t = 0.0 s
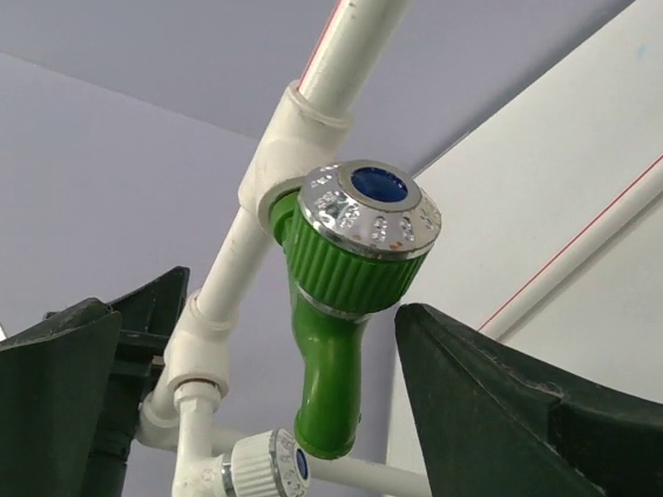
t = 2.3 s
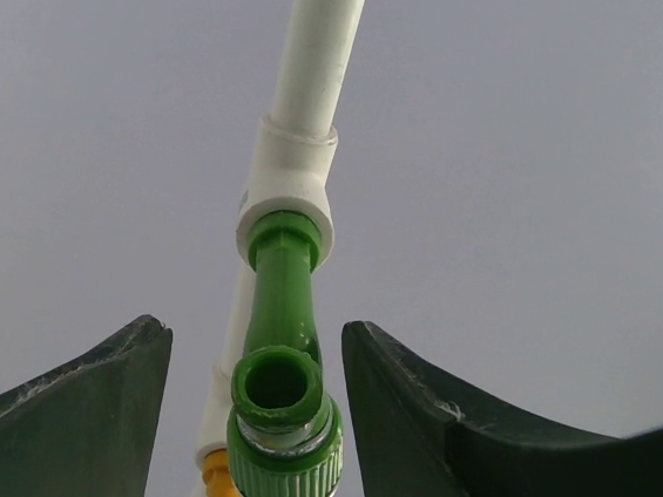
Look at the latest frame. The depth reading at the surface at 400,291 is 0.69m.
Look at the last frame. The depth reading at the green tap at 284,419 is 0.11m.
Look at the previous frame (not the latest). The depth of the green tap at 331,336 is 0.15m.
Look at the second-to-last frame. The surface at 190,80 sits 0.81m from the camera.
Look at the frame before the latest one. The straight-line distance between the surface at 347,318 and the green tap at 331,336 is 0.01m.
